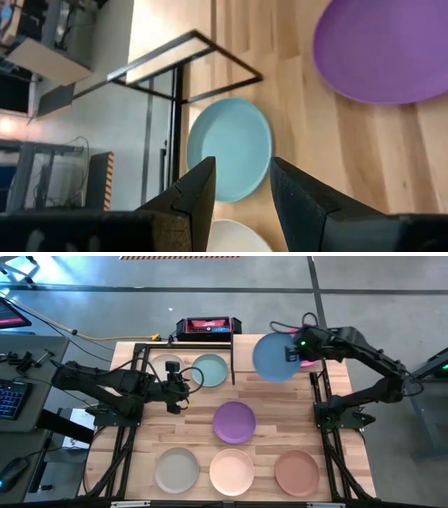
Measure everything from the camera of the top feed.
The remaining forward travel before the fingers are even with the pale teal plate @ (231, 147) is 11 inches.
